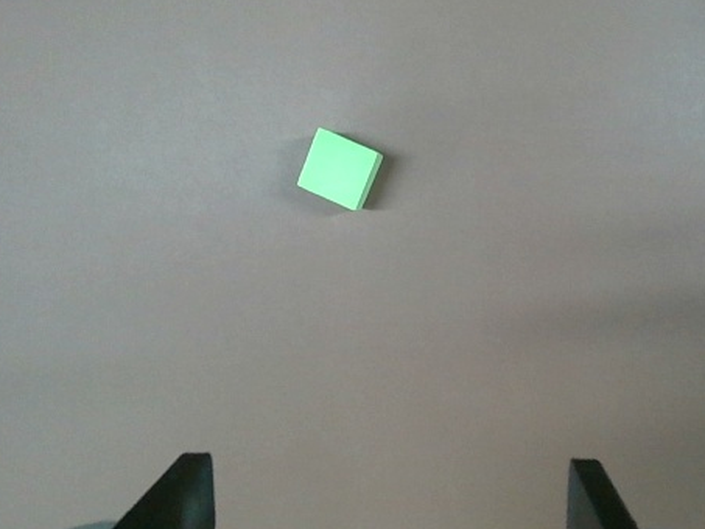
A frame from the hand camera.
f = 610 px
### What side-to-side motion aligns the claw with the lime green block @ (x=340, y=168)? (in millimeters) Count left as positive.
75

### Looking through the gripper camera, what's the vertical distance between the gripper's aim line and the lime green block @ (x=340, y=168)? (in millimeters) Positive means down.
-114

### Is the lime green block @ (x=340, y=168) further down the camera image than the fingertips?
no

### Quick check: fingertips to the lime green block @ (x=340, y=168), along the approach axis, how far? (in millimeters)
416

